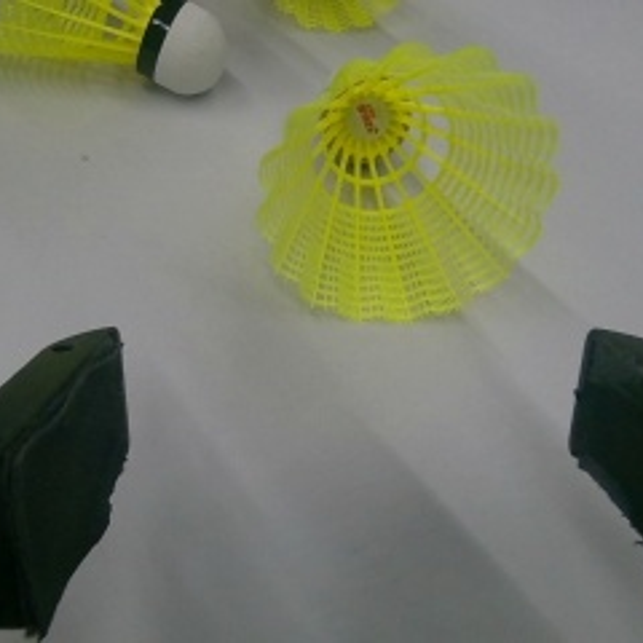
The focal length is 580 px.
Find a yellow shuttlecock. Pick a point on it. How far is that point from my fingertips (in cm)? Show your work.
Where the fingertips would meet: pixel (345, 355), depth ≈ 11.2 cm
Yellow shuttlecock: pixel (408, 178), depth ≈ 16.6 cm
Ahead = object depth − fingertip depth = 16.6 − 11.2 = 5.4 cm
Right of the fingertips ≈ 2.2 cm
Down from the fingertips ≈ -4.7 cm
Distance = √(ahead² + right² + down²) = √(5.4² + 2.2² + (-4.7)²) = 7.5 cm
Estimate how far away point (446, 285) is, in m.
0.148
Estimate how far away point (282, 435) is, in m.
0.125
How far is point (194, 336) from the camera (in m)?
0.137
